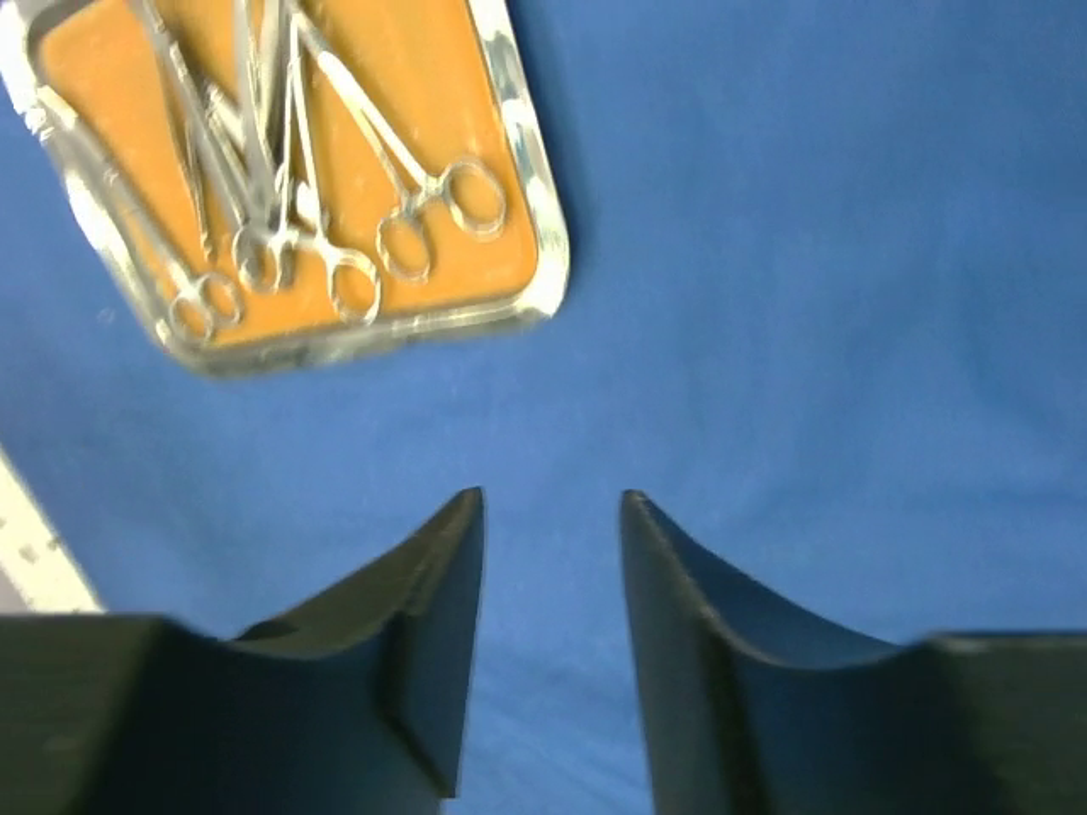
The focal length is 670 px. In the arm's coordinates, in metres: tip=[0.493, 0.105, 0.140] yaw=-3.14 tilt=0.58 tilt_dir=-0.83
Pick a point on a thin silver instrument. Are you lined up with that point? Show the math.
Thin silver instrument: pixel (432, 187)
Going straight down, the gripper lands at: (685, 336)
Gap right in the image ~ -0.102 m
Gap up in the image ~ 0.049 m
Image right, in the arm's axes = (cos(yaw), sin(yaw)) = (cos(-3.14), sin(-3.14)) = (-1.000, -0.002)
Image up, in the arm's axes = (-sin(yaw), cos(yaw)) = (0.002, -1.000)
Move = gap right * image right + gap up * image up = -0.102 * (-1.000, -0.002) + 0.049 * (0.002, -1.000) = (0.102, -0.049) m
New position = tip + move = (0.493, 0.105) + (0.102, -0.049) = (0.595, 0.056) m
Distance to move = sqrt(0.102**2 + (-0.049)**2) = 0.113 m
Lined up (within 0.02 m)? 0.113 >= 0.02, so no
